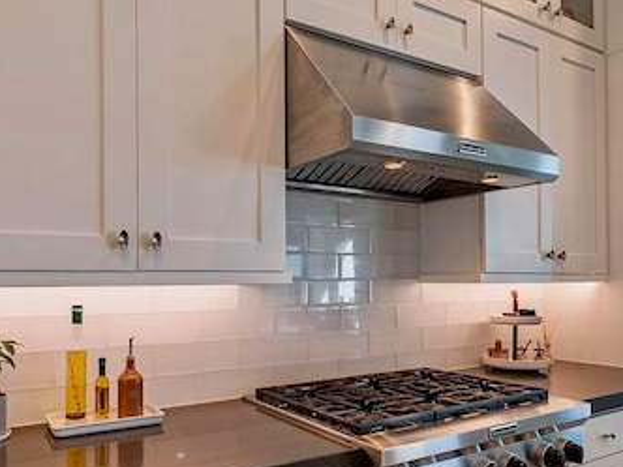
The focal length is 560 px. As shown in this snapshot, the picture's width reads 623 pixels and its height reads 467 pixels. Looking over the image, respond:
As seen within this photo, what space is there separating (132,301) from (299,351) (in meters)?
0.65

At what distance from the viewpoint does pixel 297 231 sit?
6.66 ft

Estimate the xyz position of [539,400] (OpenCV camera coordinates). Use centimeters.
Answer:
(72, 54, 184)

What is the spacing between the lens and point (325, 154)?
1.54 metres

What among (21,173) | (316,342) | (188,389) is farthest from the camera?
(316,342)

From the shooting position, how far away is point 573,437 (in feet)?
5.87

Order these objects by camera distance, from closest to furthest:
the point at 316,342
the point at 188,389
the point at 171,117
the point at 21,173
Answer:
1. the point at 21,173
2. the point at 171,117
3. the point at 188,389
4. the point at 316,342

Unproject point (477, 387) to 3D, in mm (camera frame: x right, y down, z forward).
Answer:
(562, 532, 1949)

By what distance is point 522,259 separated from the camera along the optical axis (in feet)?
7.43

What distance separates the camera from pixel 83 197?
4.25ft

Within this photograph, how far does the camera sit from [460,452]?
149 cm

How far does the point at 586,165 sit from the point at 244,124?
1.69 metres

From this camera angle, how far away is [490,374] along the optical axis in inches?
94.4

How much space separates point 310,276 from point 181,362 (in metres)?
0.58

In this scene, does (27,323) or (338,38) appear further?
(338,38)

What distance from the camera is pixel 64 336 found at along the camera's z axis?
1555 millimetres

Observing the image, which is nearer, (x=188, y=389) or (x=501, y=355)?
(x=188, y=389)

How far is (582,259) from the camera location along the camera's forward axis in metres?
2.51

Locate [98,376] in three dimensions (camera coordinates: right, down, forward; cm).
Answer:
(-61, 41, 153)

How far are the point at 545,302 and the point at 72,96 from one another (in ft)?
7.77

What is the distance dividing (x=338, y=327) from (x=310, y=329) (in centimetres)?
13

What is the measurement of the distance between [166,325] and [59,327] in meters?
0.32

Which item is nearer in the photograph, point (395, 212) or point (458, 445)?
point (458, 445)
